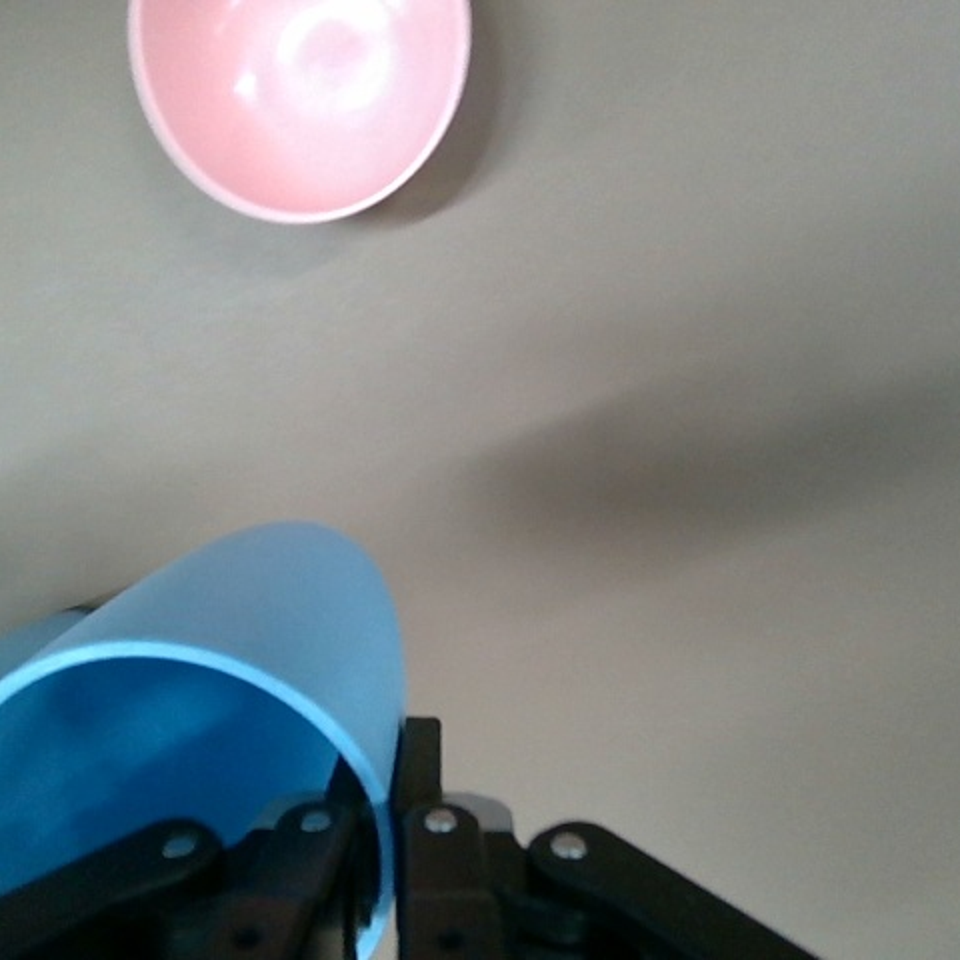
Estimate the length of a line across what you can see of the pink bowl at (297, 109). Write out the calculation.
Real span ≈ 12.5 cm
Edge pixels: (145, 111), (453, 111)
Apparent span = 453 − 145 = 308 px
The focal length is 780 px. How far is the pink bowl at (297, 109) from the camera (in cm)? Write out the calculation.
Distance from the camera = focal length × real span / apparent span = 780 × 12.5 / 308 = 31.7 cm
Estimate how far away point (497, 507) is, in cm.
39.9
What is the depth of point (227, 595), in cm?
14.7
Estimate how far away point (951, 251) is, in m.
0.342
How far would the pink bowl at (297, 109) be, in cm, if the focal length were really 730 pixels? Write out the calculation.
Distance from the camera = focal length × real span / apparent span = 730 × 12.5 / 308 = 29.6 cm
